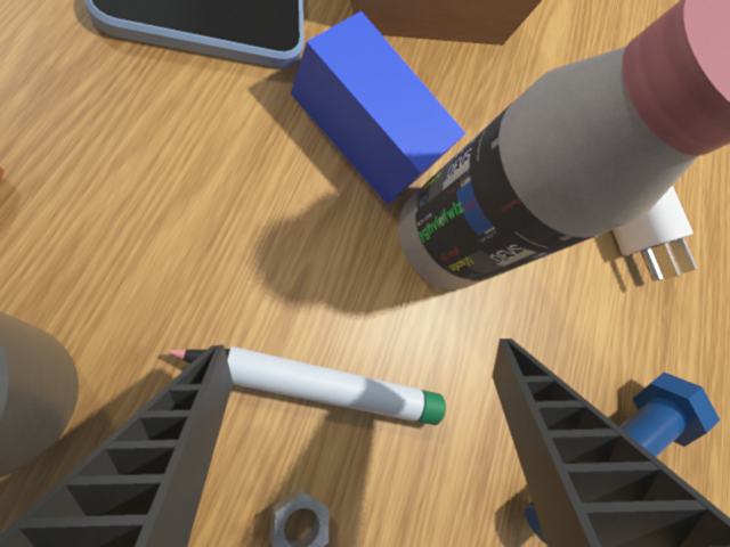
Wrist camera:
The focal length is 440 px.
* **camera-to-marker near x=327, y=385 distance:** 0.140 metres
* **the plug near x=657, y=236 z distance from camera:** 0.195 metres
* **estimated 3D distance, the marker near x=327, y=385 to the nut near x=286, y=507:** 0.036 metres
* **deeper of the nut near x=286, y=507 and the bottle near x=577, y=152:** The nut
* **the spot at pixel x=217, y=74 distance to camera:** 0.166 metres
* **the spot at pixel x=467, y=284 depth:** 0.171 metres
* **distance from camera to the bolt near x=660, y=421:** 0.174 metres
